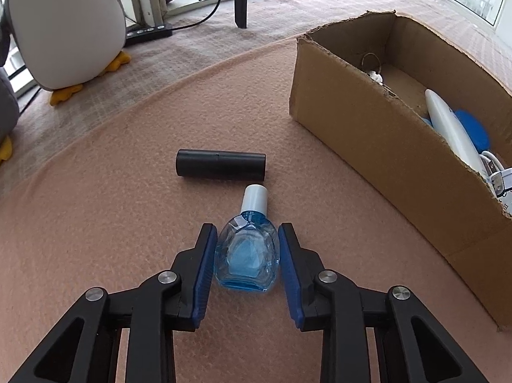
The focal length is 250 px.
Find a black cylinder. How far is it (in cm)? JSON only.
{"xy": [193, 163], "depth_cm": 13.6}
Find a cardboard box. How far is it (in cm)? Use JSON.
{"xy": [375, 127], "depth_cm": 11.2}
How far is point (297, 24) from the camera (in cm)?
28.2
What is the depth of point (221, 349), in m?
0.092
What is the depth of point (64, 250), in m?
0.116
